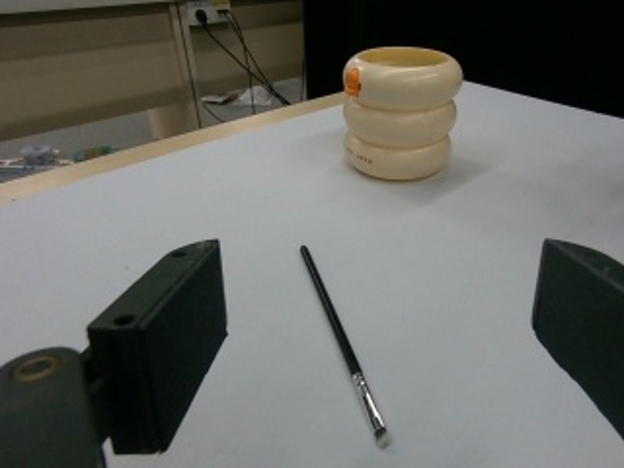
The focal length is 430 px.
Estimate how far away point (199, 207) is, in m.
0.344
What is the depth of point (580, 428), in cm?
19.1
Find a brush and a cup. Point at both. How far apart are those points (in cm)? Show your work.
Brush: at (342, 340), depth ~ 22.7 cm
Cup: at (402, 114), depth ~ 34.5 cm
Gap in the image plane ~ 16.2 cm
Depth gap = 34.5 - 22.7 = 11.8 cm
Total distance = sqrt(gap in the image plane**2 + depth gap**2) = sqrt(16.2**2 + 11.8**2) = 20.0 cm
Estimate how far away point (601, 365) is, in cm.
8.0
